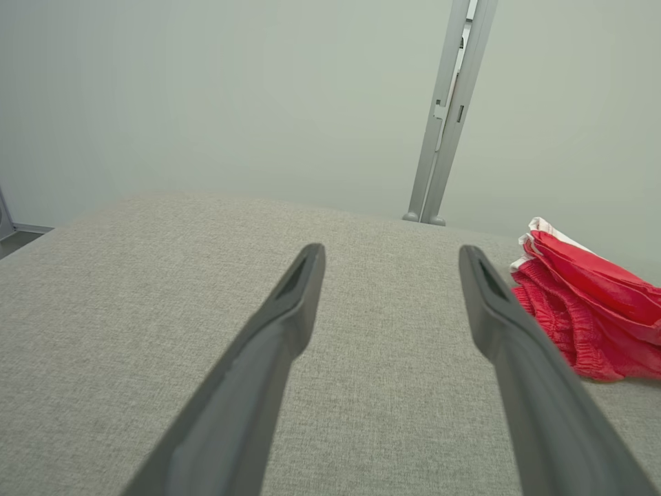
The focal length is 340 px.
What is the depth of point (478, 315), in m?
0.085
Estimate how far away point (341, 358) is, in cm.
24.6
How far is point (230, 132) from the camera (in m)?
0.716
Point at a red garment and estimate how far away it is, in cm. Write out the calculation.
Pixel: (620, 316)
Edge pixels: (594, 380), (648, 283)
Apparent size = √((648 - 594)² + (380 - 283)²) = 111 px
True size ≈ 8.4 cm
Depth = focal length · true size / apparent size = 340 · 8.4 / 111 = 25.7 cm
